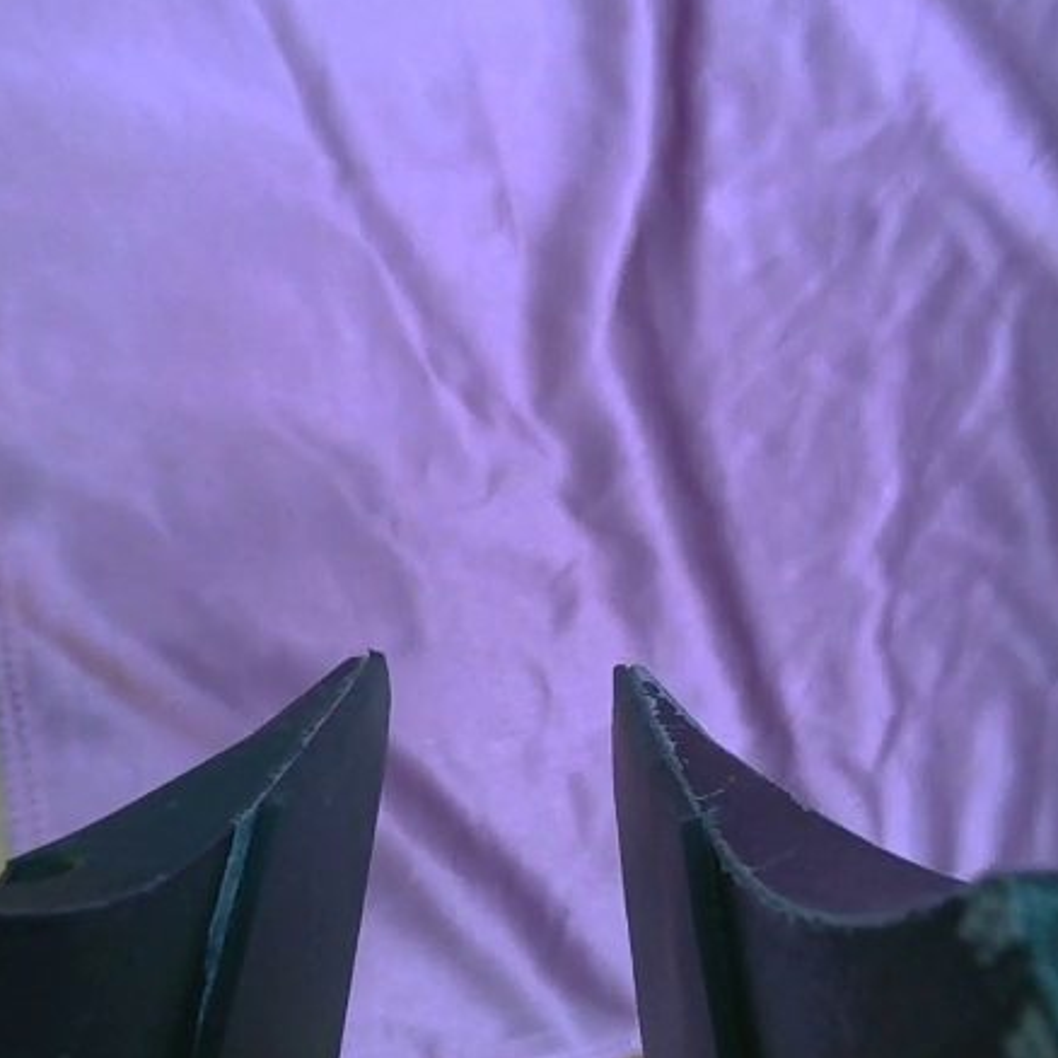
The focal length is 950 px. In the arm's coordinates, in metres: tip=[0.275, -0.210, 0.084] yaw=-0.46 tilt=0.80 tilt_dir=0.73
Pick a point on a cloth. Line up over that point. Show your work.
Cloth: at (788, 327)
Spot straight below the gripper: (389, 595)
Gap right in the image ≈ 0.112 m
Gap up in the image ≈ 0.068 m
Image right, in the arm's axes = (cos(yaw), sin(yaw)) = (cos(-0.46), sin(-0.46)) = (0.896, -0.444)
Image up, in the arm's axes = (-sin(yaw), cos(yaw)) = (0.444, 0.896)
Move = gap right × image right + gap up × image up = 0.112 × (0.896, -0.444) + 0.068 × (0.444, 0.896) = (0.131, 0.011) m
New position = tip + move = (0.275, -0.210) + (0.131, 0.011) = (0.406, -0.199) m
Length of the move = √(0.131² + 0.011²) = 0.131 m
Lined up already (within 0.02 m)? 0.131 ≥ 0.02, so no
